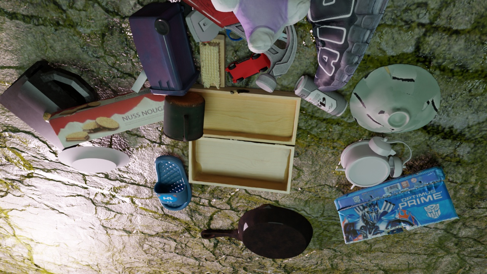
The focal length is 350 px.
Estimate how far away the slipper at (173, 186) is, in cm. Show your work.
Edge pixels: (161, 155), (179, 210)
True size parallel to the image plane ≈ 15.9 cm
Apparent size = √((179 - 161)² + (210 - 155)²) = 58 px
Distance = focal length × true size / apparent size = 350 × 15.9 / 58 = 95.9 cm
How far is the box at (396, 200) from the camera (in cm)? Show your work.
Edge pixels: (340, 221), (448, 192)
True size parallel to the image plane ≈ 25.6 cm
Apparent size = √((448 - 340)² + (221 - 192)²) = 112 px
Distance = focal length × true size / apparent size = 350 × 25.6 / 112 = 80.0 cm
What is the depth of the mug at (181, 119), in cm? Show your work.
Edge pixels: (188, 91), (188, 141)
True size parallel to the image plane ≈ 10.0 cm
Apparent size = 141 - 91 = 50 px
Distance = focal length × true size / apparent size = 350 × 10.0 / 50 = 70.0 cm
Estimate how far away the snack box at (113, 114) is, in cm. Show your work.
Edge pixels: (52, 129), (164, 97)
True size parallel to the image plane ≈ 25.0 cm
Apparent size = √((164 - 52)² + (129 - 97)²) = 116 px
Distance = focal length × true size / apparent size = 350 × 25.0 / 116 = 75.4 cm
